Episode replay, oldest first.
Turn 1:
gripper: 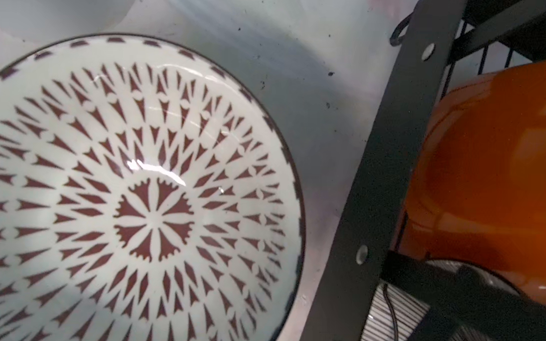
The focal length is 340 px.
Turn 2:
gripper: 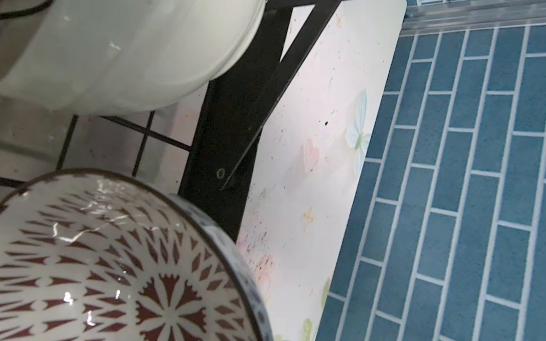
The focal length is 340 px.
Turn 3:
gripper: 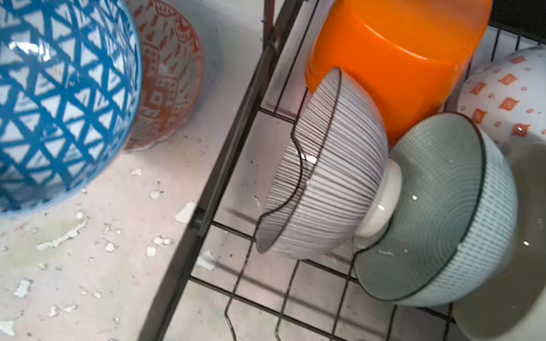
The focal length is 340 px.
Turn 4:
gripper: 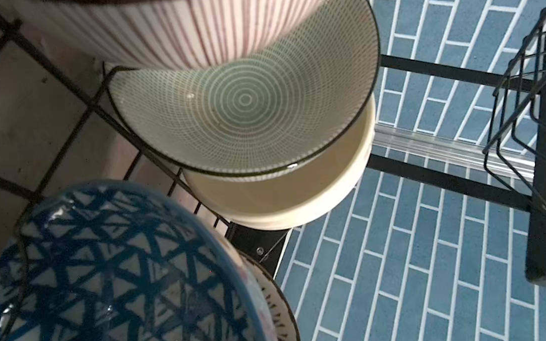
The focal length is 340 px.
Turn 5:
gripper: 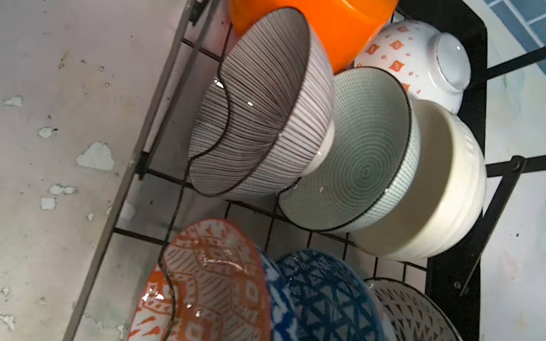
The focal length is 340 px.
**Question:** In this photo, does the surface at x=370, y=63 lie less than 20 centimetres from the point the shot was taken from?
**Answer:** No.

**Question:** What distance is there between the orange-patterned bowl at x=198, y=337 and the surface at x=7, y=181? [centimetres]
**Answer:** They're about 13.8 centimetres apart.

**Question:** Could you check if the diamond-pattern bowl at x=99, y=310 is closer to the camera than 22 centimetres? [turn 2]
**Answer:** Yes.

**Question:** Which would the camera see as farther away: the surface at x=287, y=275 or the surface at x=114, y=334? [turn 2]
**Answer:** Probably the surface at x=287, y=275.

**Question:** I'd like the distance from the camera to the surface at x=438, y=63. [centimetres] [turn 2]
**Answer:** The depth is 58.7 centimetres.

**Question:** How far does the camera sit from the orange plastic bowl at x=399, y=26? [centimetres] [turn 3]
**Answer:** Somewhere near 19.8 centimetres.

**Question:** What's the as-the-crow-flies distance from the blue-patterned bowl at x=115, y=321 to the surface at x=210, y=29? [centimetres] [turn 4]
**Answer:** approx 11.3 centimetres

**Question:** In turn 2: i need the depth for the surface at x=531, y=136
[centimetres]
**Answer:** 47.3 centimetres.

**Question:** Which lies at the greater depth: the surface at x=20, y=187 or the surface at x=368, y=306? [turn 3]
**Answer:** The surface at x=368, y=306, by depth.

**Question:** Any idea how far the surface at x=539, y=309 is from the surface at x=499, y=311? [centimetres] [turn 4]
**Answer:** Approximately 6.3 centimetres.

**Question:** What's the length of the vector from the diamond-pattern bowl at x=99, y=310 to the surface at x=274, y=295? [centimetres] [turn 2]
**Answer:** 23.3 centimetres or so.

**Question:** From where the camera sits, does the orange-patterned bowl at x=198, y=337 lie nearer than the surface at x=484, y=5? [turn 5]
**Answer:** Yes.

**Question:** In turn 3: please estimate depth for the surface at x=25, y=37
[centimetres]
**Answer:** Roughly 17.8 centimetres from the viewpoint.

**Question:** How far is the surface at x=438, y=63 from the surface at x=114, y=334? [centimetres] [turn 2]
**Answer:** Roughly 61.5 centimetres in a straight line.

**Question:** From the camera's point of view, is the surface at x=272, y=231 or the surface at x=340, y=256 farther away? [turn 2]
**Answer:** Looks like the surface at x=340, y=256.

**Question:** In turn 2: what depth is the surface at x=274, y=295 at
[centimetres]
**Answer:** 35.0 centimetres from the camera.

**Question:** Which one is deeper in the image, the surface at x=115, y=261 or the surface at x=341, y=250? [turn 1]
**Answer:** The surface at x=341, y=250 is the more distant one.

